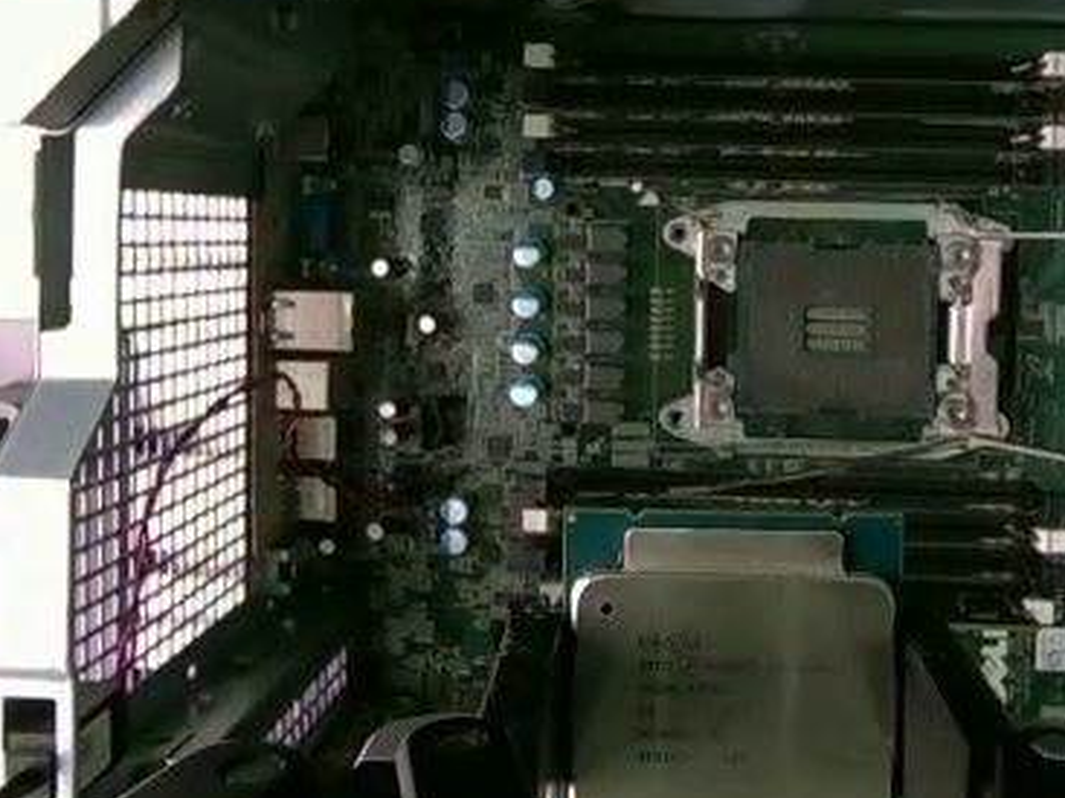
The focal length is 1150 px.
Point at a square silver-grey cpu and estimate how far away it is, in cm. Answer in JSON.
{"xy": [732, 692], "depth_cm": 15.1}
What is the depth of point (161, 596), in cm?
25.3
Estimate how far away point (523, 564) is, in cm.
34.6
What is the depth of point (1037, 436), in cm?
34.0
